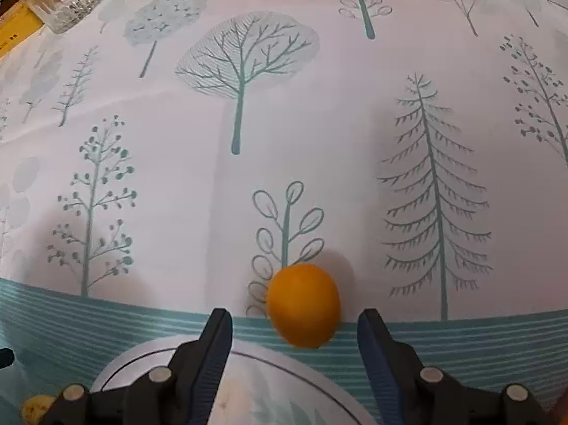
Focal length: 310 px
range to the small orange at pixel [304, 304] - 11.8 centimeters.
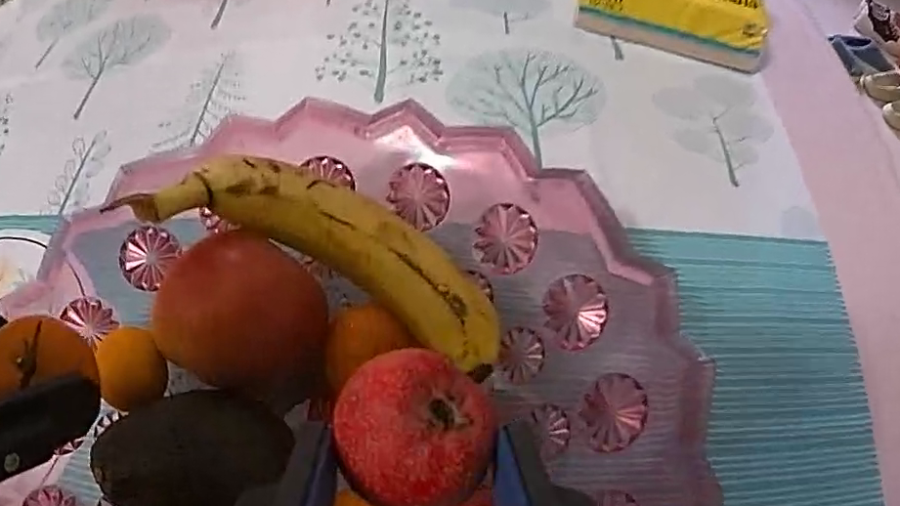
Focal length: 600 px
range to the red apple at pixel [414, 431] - 10.7 centimeters.
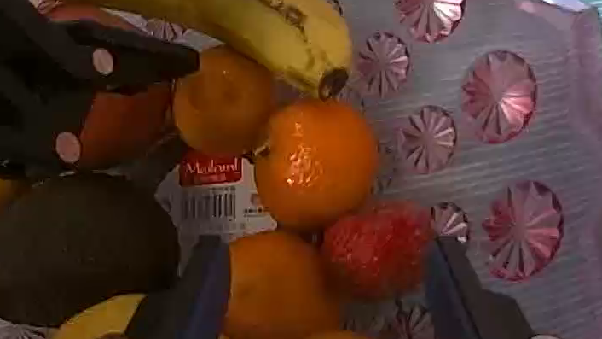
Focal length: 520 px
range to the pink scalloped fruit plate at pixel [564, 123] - 13.4 centimeters.
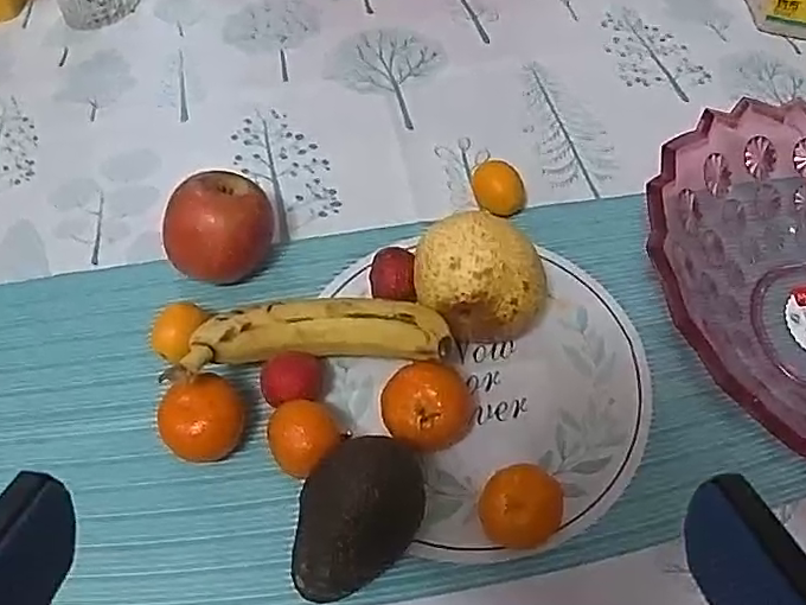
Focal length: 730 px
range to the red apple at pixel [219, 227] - 40.3 centimeters.
